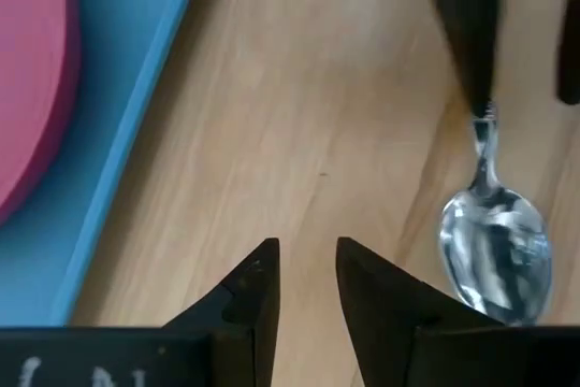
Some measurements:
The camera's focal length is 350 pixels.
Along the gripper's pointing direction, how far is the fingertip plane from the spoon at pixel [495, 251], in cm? about 3.3 centimetres
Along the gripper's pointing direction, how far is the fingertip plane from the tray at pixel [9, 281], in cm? about 8.7 centimetres
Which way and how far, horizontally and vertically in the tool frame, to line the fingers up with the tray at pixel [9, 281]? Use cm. left 17.7 centimetres, down 6.7 centimetres
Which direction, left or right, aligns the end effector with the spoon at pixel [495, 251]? right
